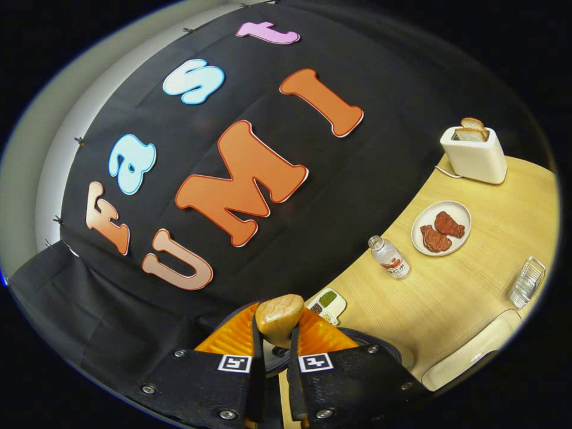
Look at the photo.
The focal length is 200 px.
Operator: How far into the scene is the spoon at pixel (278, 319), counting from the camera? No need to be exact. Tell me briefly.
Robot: The spoon at pixel (278, 319) is at a depth of 0.10 metres.
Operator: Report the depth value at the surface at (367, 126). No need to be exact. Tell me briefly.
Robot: From where the picture was taken, the surface at (367, 126) is about 0.54 metres away.
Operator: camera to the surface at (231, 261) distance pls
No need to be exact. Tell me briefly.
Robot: Seen from the camera, the surface at (231, 261) lies at a depth of 0.66 metres.
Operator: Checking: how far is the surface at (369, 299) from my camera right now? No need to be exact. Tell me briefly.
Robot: The surface at (369, 299) appears at a camera distance of 0.50 metres.
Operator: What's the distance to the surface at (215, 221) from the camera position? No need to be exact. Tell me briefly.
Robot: The distance between the lens and the surface at (215, 221) is 0.59 metres.
